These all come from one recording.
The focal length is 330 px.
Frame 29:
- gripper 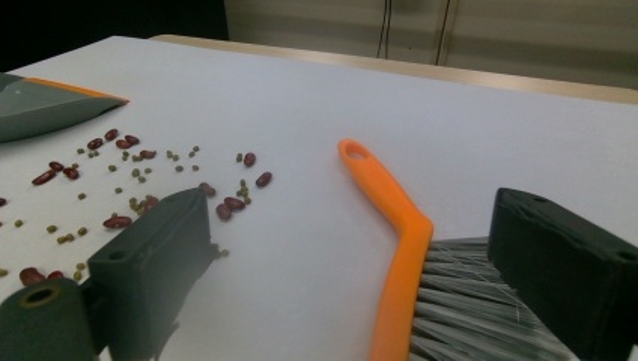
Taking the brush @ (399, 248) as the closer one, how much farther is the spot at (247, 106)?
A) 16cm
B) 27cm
A)
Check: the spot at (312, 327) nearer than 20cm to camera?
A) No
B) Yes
B)
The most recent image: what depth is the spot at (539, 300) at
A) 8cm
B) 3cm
A)
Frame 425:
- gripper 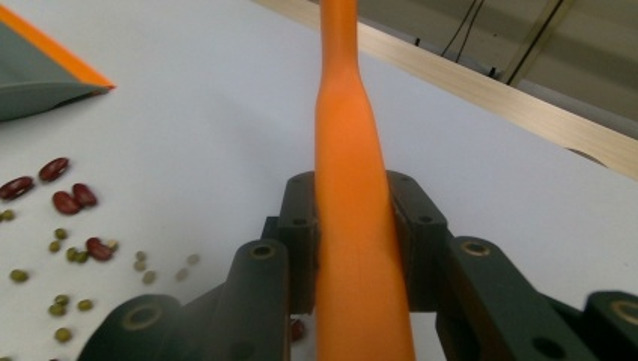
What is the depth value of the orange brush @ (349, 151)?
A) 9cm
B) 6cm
A)
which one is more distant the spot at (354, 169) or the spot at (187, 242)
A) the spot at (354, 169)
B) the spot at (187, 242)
B)
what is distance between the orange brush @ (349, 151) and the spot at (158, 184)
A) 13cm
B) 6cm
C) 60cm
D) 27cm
A)
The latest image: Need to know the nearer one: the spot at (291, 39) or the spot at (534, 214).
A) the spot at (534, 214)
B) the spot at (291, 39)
A)
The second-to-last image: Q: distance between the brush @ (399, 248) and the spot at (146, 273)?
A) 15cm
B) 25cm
A)
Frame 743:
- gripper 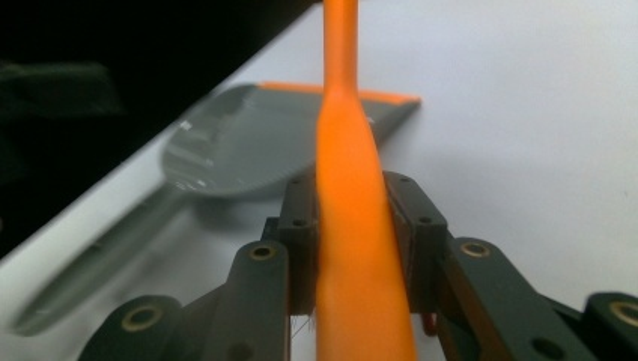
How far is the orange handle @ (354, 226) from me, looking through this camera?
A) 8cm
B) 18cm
A)
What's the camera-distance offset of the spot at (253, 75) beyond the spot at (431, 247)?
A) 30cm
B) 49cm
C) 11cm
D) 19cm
A)
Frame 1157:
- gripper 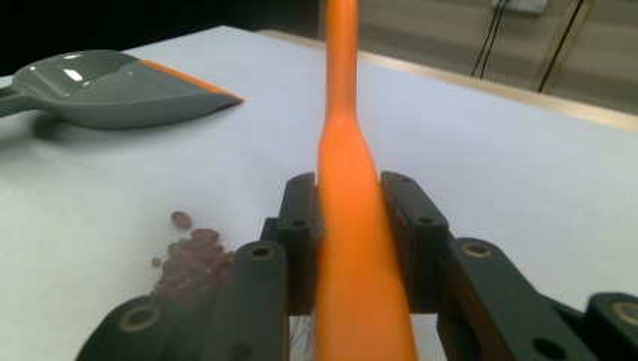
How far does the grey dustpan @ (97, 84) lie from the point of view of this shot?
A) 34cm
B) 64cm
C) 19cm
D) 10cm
A)
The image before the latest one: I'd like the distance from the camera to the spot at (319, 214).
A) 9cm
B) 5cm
A)
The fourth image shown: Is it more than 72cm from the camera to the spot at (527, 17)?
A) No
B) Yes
B)
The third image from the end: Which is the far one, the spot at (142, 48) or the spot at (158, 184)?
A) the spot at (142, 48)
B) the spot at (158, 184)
A)
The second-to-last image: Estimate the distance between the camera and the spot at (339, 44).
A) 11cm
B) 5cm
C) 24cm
A)
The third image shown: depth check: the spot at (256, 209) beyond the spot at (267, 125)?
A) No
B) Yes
A)
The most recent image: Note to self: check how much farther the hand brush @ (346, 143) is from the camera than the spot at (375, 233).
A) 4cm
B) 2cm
B)
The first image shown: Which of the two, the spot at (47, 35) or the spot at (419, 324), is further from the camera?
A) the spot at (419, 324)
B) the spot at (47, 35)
B)
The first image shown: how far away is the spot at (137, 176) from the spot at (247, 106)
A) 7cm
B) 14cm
B)
